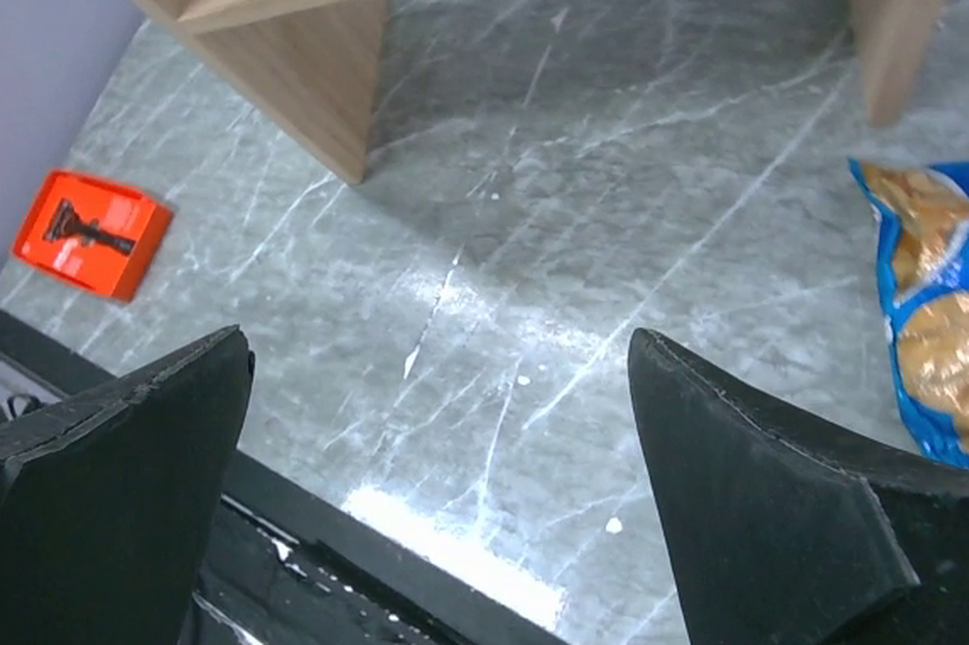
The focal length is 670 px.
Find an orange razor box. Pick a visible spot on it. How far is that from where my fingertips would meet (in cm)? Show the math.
Where the fingertips would meet: pixel (436, 346), depth ≈ 14.9 cm
Orange razor box: pixel (93, 232), depth ≈ 64.9 cm
Ahead = object depth − fingertip depth = 64.9 − 14.9 = 50.0 cm
Right of the fingertips ≈ -35.6 cm
Down from the fingertips ≈ -4.9 cm
Straight-line distance = √(ahead² + right² + down²) = √(50.0² + (-35.6)² + (-4.9)²) = 61.6 cm
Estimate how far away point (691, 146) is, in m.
0.463
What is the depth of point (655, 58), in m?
0.497
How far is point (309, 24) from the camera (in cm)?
49.7
